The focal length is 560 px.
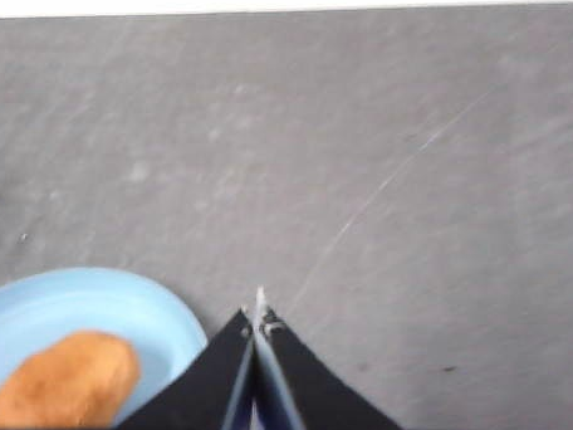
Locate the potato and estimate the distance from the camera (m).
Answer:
[64,381], 0.297 m

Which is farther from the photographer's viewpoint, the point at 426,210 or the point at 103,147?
the point at 103,147

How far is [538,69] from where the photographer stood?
0.60m

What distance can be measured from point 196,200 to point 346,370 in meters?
0.20

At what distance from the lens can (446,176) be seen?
1.604ft

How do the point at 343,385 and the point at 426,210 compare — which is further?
the point at 426,210

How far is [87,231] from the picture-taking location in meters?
0.46

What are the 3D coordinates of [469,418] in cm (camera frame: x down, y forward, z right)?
(11.8, 33.6, 10.5)

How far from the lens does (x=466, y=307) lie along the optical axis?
39.2cm

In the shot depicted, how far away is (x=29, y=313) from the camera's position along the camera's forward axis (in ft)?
1.26

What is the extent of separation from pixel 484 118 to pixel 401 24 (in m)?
0.21

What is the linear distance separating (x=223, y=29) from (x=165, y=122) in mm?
200

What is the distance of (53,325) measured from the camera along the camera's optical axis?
38.2 centimetres

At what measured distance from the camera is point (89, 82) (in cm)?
62.3

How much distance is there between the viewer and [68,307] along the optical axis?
0.39m

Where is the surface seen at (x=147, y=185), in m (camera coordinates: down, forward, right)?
(-0.026, 0.494, -0.123)

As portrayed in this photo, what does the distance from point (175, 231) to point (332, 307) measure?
0.470 feet

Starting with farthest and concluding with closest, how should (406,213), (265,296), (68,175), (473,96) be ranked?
(473,96)
(68,175)
(406,213)
(265,296)
